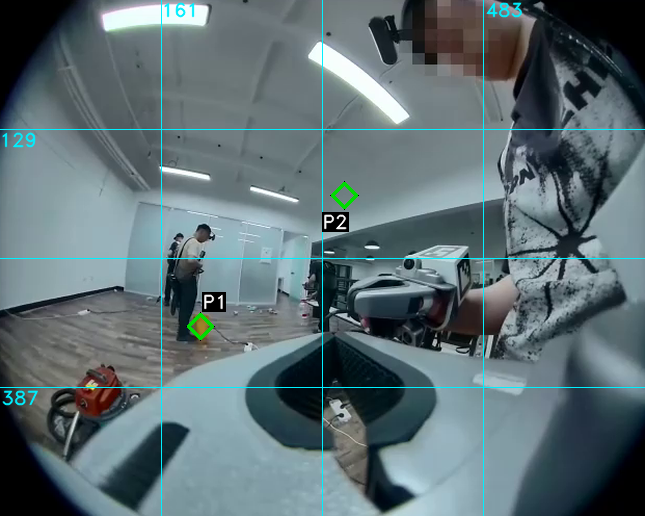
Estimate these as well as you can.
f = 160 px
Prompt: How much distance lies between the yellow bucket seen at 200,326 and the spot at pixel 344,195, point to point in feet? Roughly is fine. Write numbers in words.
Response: fourteen feet

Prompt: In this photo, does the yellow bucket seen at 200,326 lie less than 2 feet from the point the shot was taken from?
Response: no

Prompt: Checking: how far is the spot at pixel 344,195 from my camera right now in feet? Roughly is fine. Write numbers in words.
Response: fourteen feet

